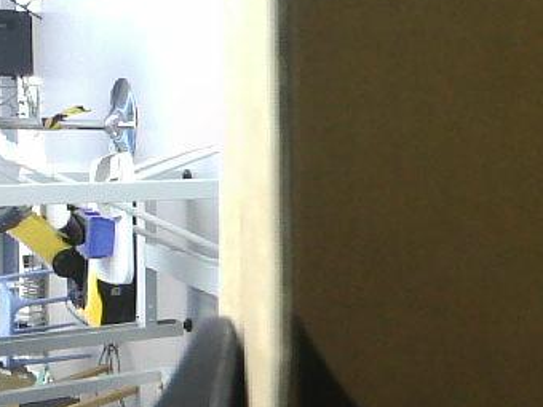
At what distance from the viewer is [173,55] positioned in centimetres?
262.3

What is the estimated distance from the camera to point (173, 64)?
8.607ft

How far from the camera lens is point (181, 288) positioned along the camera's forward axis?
242.6 cm

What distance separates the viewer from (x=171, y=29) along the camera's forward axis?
262.0 centimetres

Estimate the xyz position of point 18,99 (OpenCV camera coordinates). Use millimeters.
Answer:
(-1319, -542, 4059)

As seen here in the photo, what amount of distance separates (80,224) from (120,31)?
2.820ft

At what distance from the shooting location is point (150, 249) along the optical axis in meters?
2.366

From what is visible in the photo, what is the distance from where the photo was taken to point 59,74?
12.572ft

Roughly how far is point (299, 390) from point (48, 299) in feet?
10.932

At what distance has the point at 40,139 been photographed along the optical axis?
122.47 inches

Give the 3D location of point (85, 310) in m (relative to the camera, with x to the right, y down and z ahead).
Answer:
(-0.646, 0.371, 2.743)

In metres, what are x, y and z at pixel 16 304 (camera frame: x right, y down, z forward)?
(-1.075, 0.424, 3.329)

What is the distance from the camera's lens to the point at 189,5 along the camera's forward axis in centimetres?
250.2

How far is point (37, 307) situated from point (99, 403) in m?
0.800

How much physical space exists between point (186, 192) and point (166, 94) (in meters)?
0.932

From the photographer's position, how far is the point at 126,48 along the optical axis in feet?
9.888

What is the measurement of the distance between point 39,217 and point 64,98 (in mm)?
1177
